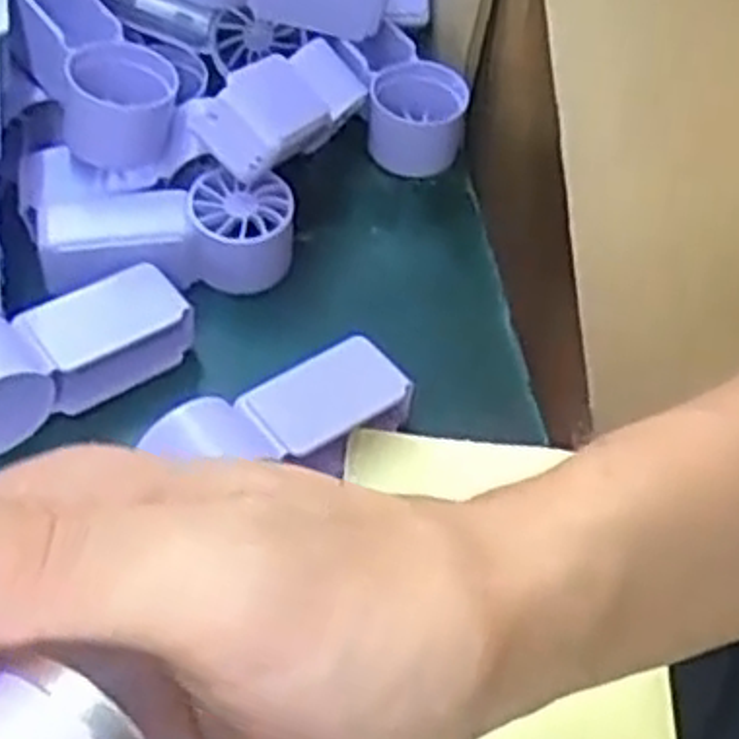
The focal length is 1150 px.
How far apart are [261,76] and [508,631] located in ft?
0.901

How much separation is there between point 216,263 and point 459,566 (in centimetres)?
24.6

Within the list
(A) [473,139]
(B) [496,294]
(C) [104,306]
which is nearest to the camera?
(C) [104,306]

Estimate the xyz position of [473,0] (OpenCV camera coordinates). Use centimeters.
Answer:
(4.3, -15.2, 46.4)

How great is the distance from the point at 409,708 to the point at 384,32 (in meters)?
0.347

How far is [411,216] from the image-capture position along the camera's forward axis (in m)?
0.466

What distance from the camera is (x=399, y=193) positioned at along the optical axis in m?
0.471

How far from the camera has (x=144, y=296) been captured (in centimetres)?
40.4

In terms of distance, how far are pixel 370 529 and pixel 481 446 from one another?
0.207 metres

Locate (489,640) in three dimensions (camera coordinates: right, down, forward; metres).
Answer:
(0.020, 0.046, 0.198)

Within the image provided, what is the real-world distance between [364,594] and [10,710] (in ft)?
0.179

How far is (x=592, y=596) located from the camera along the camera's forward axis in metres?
0.224

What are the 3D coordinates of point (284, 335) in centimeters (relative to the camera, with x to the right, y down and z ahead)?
(-3.2, -1.3, 43.7)

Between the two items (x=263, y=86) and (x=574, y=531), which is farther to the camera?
(x=263, y=86)

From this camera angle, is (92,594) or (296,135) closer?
(92,594)

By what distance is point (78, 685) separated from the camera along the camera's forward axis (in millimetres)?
171

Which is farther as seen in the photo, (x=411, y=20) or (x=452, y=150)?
(x=411, y=20)

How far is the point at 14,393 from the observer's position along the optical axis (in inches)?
15.20

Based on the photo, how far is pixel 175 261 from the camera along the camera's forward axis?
1.379 ft

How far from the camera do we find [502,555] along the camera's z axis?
0.701 feet

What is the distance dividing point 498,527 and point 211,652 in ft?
0.217

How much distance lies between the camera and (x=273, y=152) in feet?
1.320

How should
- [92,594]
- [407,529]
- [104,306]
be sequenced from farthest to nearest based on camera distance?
[104,306]
[407,529]
[92,594]
